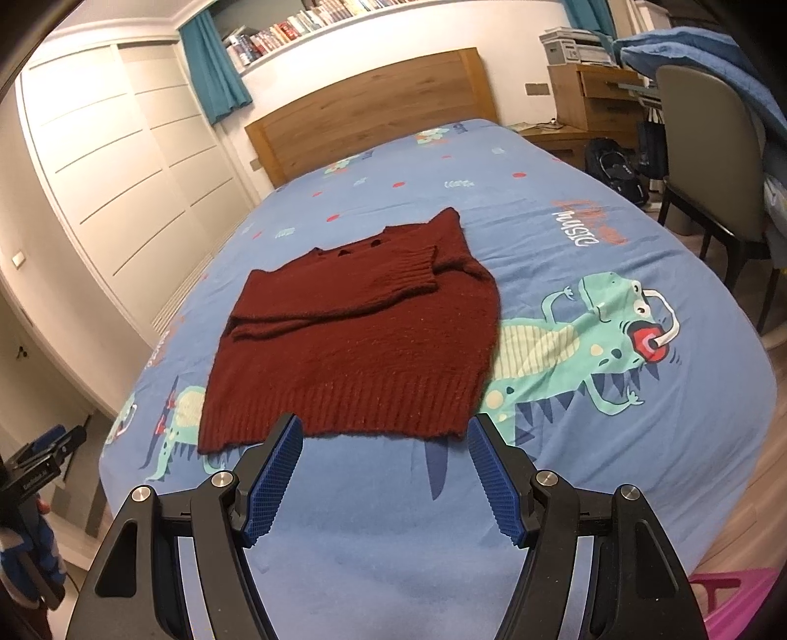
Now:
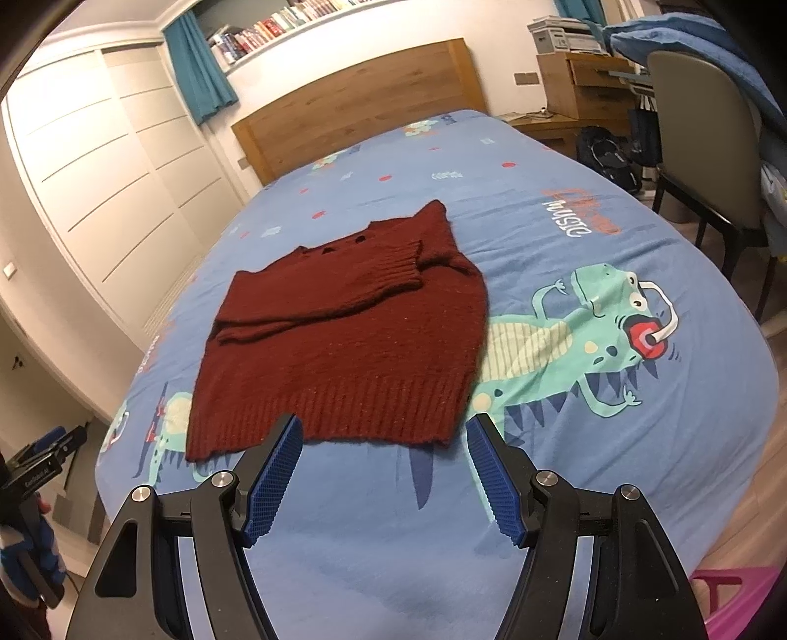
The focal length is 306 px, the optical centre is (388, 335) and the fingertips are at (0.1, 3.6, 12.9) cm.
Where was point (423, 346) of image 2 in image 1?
[439, 345]
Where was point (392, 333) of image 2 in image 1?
[409, 332]
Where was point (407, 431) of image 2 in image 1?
[422, 424]
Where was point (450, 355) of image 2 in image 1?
[464, 354]
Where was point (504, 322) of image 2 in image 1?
[515, 325]
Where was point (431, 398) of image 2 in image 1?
[446, 394]
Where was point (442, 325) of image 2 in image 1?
[457, 327]
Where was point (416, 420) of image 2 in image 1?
[432, 414]
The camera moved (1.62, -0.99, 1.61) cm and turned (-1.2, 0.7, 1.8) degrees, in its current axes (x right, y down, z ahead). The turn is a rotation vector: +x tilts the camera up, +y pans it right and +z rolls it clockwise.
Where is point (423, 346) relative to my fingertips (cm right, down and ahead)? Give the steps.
In image 1: (439, 345)
Lens distortion: too large to triangulate
Depth ≈ 35.1 cm
Right of the camera = (x − centre x) × depth / focal length = (423 − 388) × 35.1 / 306 = 4.0 cm
Down from the camera = (y − centre y) × depth / focal length = (346 − 335) × 35.1 / 306 = 1.3 cm
From the fingertips = (right, down, depth) − fingertips = (4.0, 1.3, 35.1) − (0.1, 3.6, 12.9) = (3.9, -2.3, 22.2) cm
If I closed now, would that point be between the fingertips? no
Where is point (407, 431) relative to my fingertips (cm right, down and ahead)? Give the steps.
In image 1: (422, 424)
Lens distortion: small
With the camera's turn undone = (422, 424) rotated by (1.2, -0.7, -1.8) degrees = (421, 416)
Disparity in y = 416 − 431 = -15 px
Pixels from centre = 416 − 335 = 81 px
Depth = (focal length × move down − pixels from centre × move ahead) / disparity = (306 × (-0.99) − 81 × 1.61) / (-15) = (-302.94 − 130.41) / (-15) = -433.35 / (-15) = 28.9 cm
Right of the camera ≈ 1.9 cm
Down from the camera ≈ 9.4 cm
From the fingertips = (right, down, depth) − fingertips = (1.9, 9.4, 28.9) − (0.1, 3.6, 12.9) = (1.8, 5.8, 16.0) cm
If I closed now, would that point be between the fingertips? no
